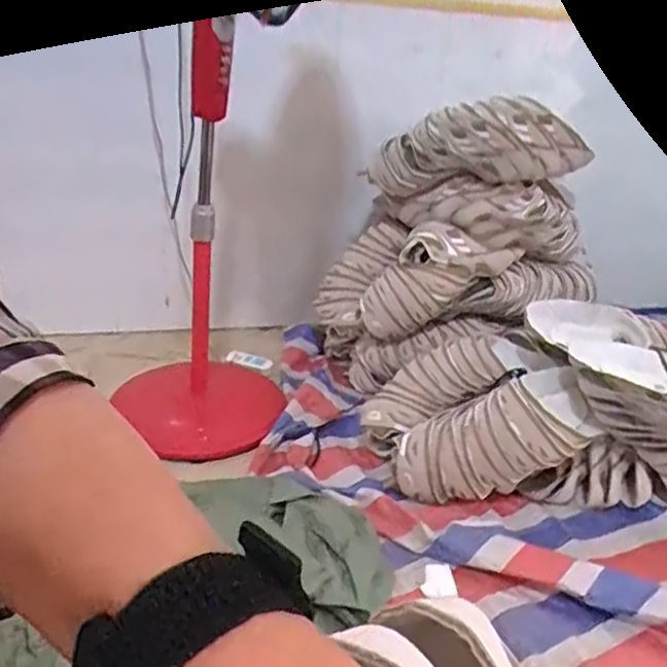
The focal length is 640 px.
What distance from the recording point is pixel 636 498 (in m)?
1.328

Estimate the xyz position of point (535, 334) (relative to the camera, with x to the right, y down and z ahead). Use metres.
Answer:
(0.442, 0.001, 1.406)

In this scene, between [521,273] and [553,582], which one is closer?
[553,582]

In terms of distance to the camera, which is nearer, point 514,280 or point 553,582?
point 553,582

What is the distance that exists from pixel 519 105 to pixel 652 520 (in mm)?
953

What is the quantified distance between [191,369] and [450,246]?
74.3 centimetres

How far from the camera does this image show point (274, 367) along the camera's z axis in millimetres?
1856

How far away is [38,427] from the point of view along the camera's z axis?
0.179 meters

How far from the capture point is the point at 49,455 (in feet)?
0.603

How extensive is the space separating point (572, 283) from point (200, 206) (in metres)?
0.997

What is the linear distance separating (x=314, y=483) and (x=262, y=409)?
0.686 m

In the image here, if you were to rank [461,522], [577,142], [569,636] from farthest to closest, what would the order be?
[577,142] → [461,522] → [569,636]

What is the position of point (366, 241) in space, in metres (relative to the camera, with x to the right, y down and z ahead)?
(0.094, -0.260, 1.814)

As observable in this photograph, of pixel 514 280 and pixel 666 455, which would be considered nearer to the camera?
pixel 666 455

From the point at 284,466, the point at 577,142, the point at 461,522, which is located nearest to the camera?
the point at 461,522

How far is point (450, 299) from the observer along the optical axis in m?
1.624

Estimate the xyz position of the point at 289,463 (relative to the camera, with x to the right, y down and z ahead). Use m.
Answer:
(-0.096, 0.287, 1.417)

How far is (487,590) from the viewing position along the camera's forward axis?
1105 mm

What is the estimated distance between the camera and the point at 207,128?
4.030 ft

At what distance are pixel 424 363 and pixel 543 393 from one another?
10.48 inches

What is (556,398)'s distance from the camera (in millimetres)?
1310

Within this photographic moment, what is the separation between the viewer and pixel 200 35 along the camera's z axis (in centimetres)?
103.2

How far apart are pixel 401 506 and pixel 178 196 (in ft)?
2.854
